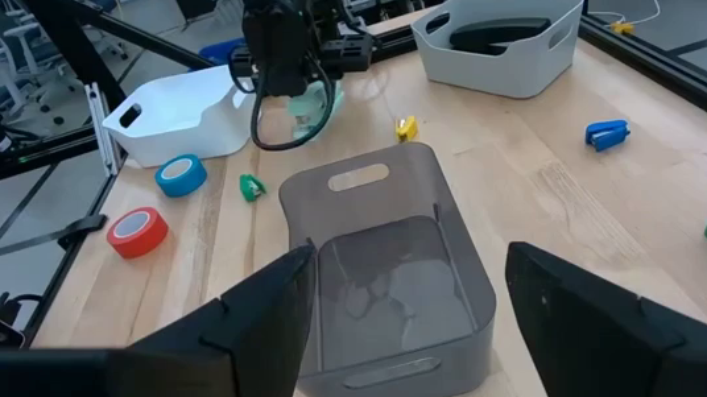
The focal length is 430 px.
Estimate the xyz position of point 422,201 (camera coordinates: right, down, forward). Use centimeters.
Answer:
(6.6, 0.2, 40.3)

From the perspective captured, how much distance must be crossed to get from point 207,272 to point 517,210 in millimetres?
312

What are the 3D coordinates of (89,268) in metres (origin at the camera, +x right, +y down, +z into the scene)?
(-0.305, 0.081, 0.503)

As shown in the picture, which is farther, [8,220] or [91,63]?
[8,220]

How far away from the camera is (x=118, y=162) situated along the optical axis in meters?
0.670

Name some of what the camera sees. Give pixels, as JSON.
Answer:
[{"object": "bin", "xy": [408, 343]}]

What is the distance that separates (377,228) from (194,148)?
32.5 cm

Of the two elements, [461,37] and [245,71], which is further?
[461,37]

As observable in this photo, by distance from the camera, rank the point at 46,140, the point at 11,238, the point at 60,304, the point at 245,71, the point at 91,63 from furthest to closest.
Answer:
1. the point at 11,238
2. the point at 46,140
3. the point at 91,63
4. the point at 245,71
5. the point at 60,304

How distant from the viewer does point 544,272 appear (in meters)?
0.085

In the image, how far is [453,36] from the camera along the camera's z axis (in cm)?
61.7

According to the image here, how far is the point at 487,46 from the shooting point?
1.920 ft

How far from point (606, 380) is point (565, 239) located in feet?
1.045

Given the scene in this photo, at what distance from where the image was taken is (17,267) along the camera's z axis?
2157mm

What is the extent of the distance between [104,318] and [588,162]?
1.654ft

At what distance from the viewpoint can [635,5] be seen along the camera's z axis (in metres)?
2.417

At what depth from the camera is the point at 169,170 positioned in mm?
568

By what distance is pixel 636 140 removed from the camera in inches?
16.38
